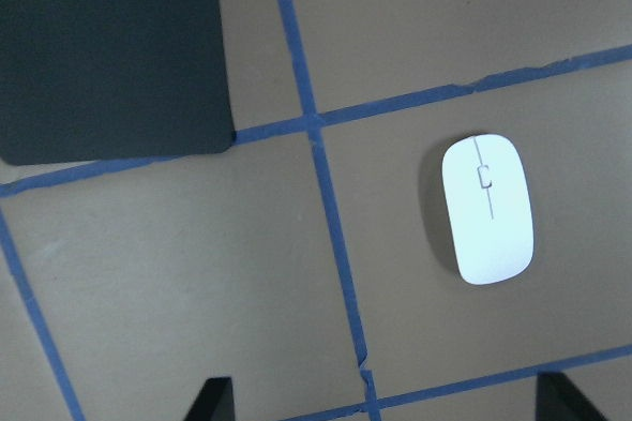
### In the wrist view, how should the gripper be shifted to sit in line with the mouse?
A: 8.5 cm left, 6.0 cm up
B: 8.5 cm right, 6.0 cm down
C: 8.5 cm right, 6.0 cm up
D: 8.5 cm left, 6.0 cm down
C: 8.5 cm right, 6.0 cm up

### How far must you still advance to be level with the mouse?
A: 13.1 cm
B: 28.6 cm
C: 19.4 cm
C: 19.4 cm

